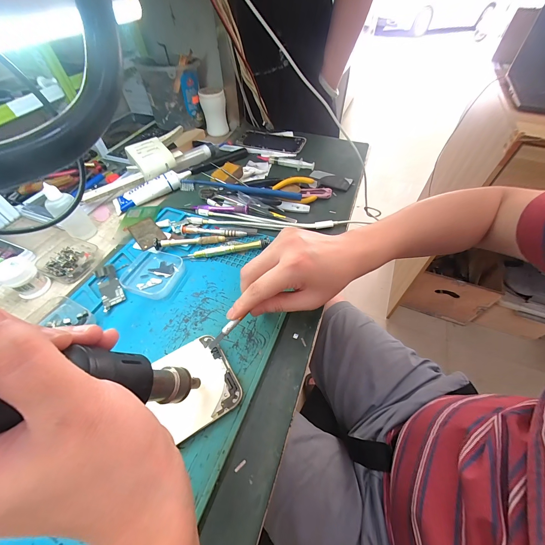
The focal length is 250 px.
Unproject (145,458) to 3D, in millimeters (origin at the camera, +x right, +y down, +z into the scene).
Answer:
(-59, 86, 115)

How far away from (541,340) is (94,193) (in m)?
1.542

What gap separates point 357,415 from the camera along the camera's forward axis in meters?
0.451

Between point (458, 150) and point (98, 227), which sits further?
point (458, 150)

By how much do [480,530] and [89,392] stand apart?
320mm

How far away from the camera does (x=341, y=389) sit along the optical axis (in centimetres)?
48.9

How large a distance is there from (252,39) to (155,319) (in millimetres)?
513

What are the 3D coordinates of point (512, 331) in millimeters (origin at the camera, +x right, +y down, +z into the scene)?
(991, 242, 1029)

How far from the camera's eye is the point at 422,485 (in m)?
0.267

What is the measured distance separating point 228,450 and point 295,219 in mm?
303

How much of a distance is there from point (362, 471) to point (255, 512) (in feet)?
0.789

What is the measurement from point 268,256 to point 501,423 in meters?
0.298

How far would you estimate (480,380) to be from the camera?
3.034ft

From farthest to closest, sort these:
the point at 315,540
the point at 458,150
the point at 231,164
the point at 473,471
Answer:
the point at 458,150 → the point at 231,164 → the point at 315,540 → the point at 473,471

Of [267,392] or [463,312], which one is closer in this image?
[267,392]

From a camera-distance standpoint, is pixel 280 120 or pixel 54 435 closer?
pixel 54 435

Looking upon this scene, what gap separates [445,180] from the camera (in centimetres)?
98.3

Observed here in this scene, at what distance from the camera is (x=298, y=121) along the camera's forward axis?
2.026 feet

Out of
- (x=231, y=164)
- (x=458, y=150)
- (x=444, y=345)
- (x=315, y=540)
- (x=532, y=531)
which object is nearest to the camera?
(x=532, y=531)

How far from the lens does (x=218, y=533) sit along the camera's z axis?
180mm

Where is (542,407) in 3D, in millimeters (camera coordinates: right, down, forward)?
(243, 122, 225)

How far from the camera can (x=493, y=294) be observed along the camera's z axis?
912 mm

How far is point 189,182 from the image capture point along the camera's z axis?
375 millimetres
